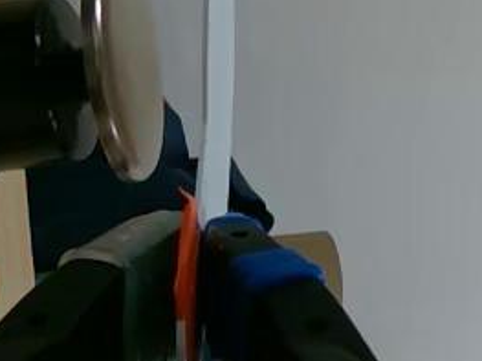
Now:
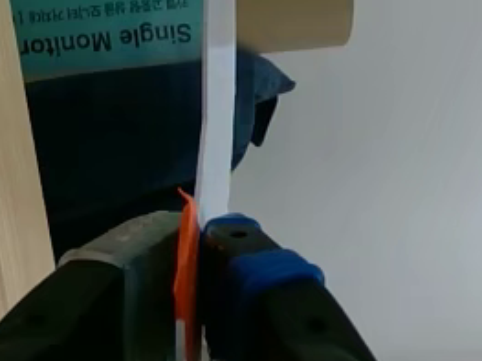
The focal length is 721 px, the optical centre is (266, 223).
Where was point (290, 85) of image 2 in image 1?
hidden
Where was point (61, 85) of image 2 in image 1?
out of view
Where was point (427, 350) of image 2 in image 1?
out of view
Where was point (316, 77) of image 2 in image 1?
hidden
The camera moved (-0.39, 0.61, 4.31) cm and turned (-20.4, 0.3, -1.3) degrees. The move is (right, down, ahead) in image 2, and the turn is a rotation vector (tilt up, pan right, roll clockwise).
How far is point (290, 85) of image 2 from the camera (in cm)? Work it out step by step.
Match in image 1: hidden, so can't triangulate
Depth ≈ 67.2 cm
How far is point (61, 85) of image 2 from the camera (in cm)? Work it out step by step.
Match in image 1: out of view, so can't triangulate
Depth ≈ 47.6 cm
